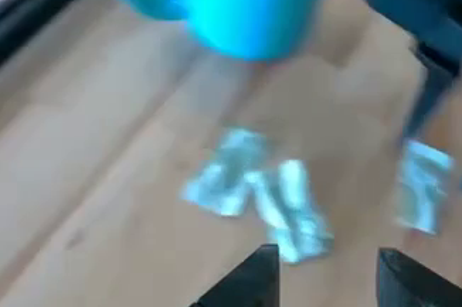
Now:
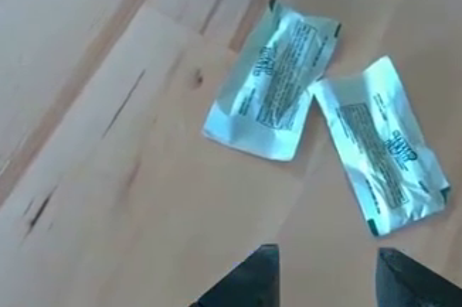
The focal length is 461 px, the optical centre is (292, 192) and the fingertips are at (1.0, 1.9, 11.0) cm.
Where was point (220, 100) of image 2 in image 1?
[194, 178]
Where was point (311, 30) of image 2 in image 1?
[252, 140]
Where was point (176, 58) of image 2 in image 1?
[167, 152]
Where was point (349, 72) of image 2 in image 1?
[272, 167]
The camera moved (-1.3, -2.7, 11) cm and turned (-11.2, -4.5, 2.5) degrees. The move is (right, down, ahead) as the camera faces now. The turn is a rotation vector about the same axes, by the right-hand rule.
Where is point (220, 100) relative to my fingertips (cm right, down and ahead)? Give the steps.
In image 1: (194, 178)
Lens distortion: small
Corrected for the turn = (194, 178) rotated by (11.2, 4.5, -2.5) degrees = (227, 91)
Shift in y = 91 − 100 = -9 px, too small to triangulate
Estimated depth ≈ 17.2 cm
Right of the camera = (x − centre x) × depth ÷ focal length = (220 − 292) × 17.2 ÷ 461 = -2.7 cm
Down from the camera = (y − centre y) × depth ÷ focal length = (100 − 192) × 17.2 ÷ 461 = -3.4 cm
Offset = (right, down, depth) − fingertips = (-2.7, -3.4, 17.2) − (1.0, 1.9, 11.0) = (-3.7, -5.3, 6.2) cm
Would the fingertips close on that exact spot? no
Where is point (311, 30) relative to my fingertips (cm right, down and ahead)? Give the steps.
In image 1: (252, 140)
Lens distortion: small
Corrected for the turn = (252, 140) rotated by (11.2, 4.5, -2.5) degrees = (283, 47)
Shift in x = 283 − 311 = -28 px
Pixels from centre = 283 − 292 = -9 px
Depth = (focal length × move right − pixels from centre × move ahead) ÷ shift = (461 × (-1.3) − (-9) × 11) ÷ (-28) = (-599.3 − (-99)) ÷ (-28) = -500.3 ÷ (-28) = 17.9 cm
Right of the camera = (x − centre x) × depth ÷ focal length = (311 − 292) × 17.9 ÷ 461 = 0.7 cm
Down from the camera = (y − centre y) × depth ÷ focal length = (30 − 192) × 17.9 ÷ 461 = -6.3 cm
Offset = (right, down, depth) − fingertips = (0.7, -6.3, 17.9) − (1.0, 1.9, 11.0) = (-0.3, -8.2, 6.9) cm
Would the fingertips close on that exact spot? no
